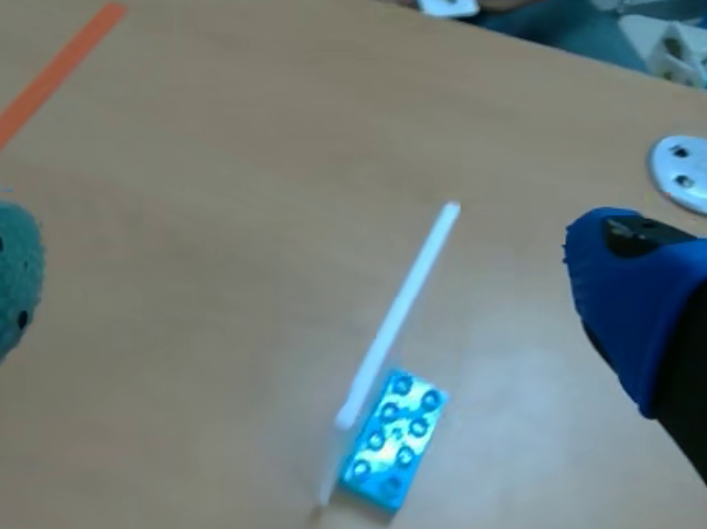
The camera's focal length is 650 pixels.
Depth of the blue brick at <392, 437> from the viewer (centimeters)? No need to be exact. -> 33 cm.
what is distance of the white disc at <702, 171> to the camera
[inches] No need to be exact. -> About 18 in.
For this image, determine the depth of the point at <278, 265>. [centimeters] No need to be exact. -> Estimated at 40 cm.
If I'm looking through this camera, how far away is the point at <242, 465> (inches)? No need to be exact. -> That's 13 in.
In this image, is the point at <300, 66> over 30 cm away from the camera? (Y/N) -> Y
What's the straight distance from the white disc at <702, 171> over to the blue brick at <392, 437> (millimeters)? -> ~310 mm
